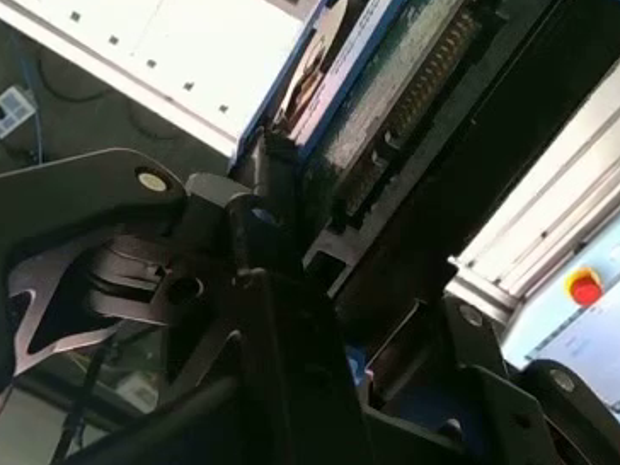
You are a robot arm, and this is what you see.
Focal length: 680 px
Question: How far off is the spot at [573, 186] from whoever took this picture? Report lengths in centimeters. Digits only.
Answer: 70.3

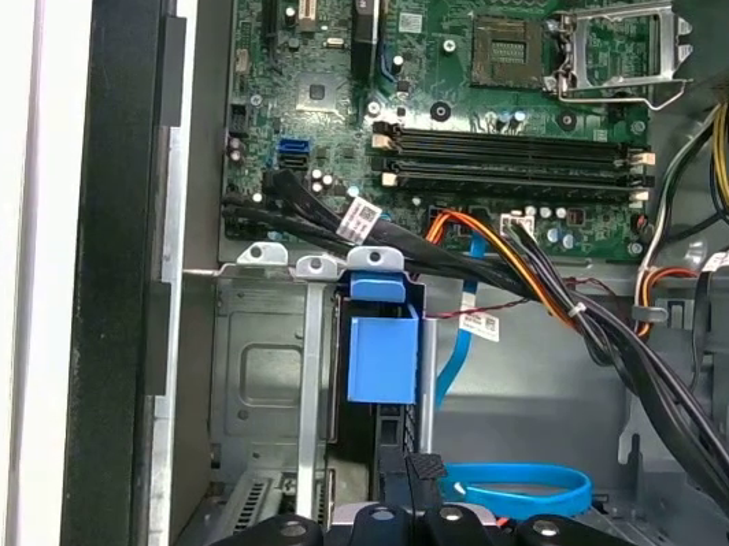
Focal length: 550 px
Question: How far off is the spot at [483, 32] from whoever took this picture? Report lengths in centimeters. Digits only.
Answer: 31.3

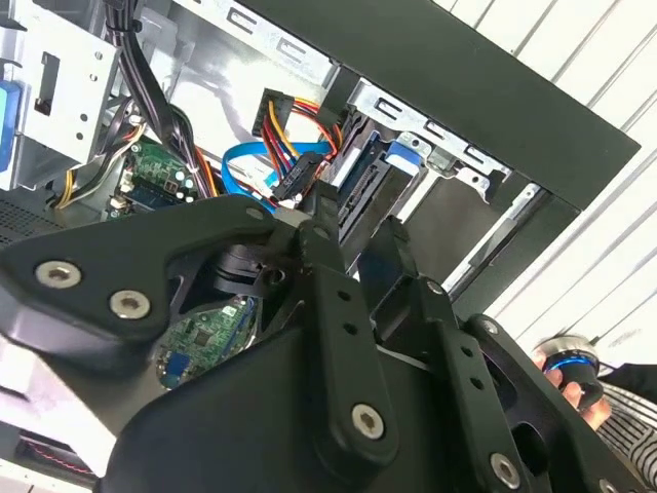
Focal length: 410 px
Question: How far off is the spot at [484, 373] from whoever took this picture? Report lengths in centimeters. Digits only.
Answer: 9.2

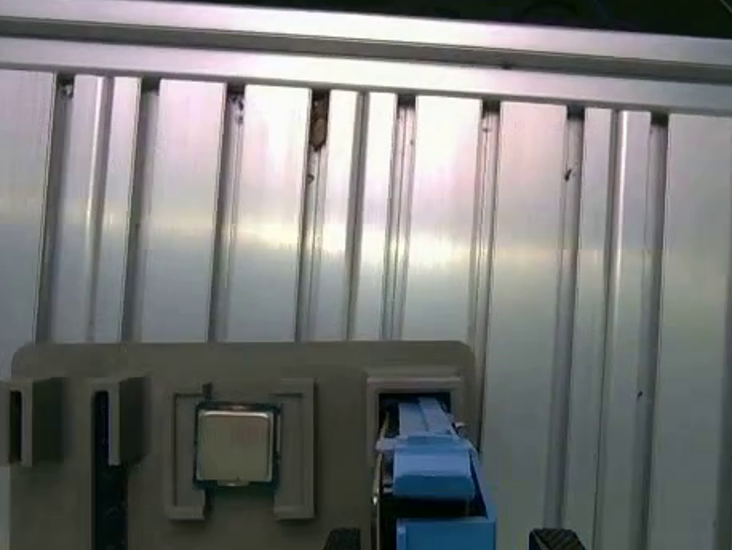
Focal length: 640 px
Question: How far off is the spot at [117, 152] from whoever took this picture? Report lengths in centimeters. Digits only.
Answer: 30.5

